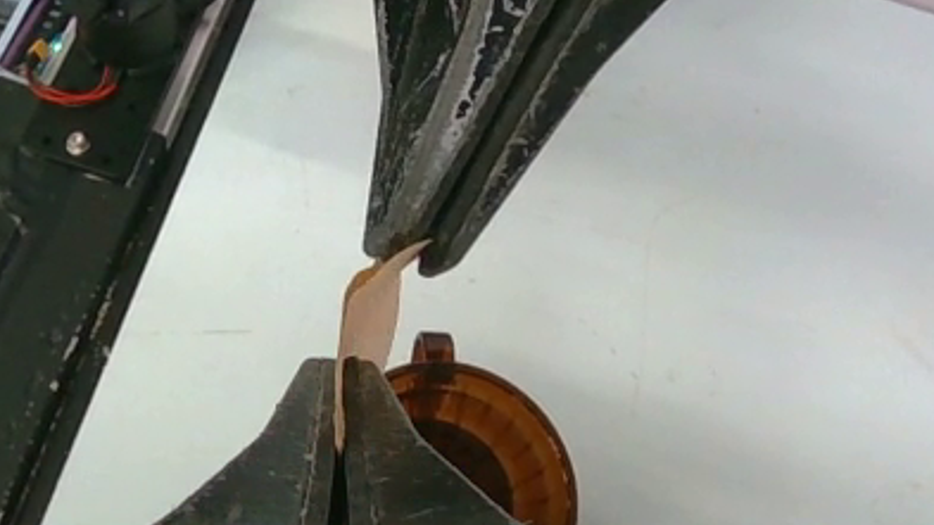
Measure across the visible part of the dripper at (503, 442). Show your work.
Actual size ≈ 8.6 cm
Edge pixels: (412, 361), (575, 506)
Size in the image = √((575 - 412)² + (506 - 361)²) = 218 px
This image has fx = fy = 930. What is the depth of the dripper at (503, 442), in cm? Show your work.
Depth = focal length × actual size / size in the image = 930 × 8.6 / 218 = 36.7 cm
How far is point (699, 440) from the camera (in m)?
0.56
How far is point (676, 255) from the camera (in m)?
0.60
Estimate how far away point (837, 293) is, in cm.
60.7
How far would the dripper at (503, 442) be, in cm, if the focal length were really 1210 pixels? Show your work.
Depth = focal length × actual size / size in the image = 1210 × 8.6 / 218 = 47.7 cm
